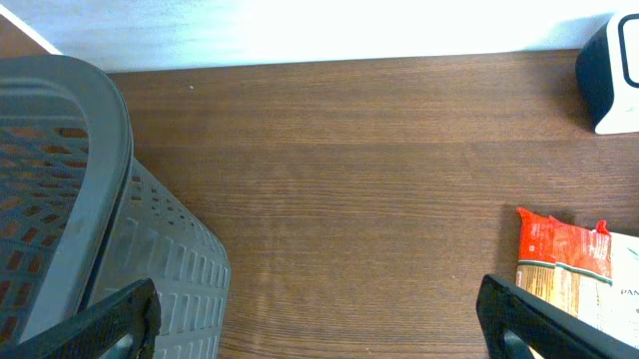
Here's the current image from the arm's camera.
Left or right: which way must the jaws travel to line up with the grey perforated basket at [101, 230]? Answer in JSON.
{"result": "left"}
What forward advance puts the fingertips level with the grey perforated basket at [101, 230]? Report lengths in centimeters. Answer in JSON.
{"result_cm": 4.6}
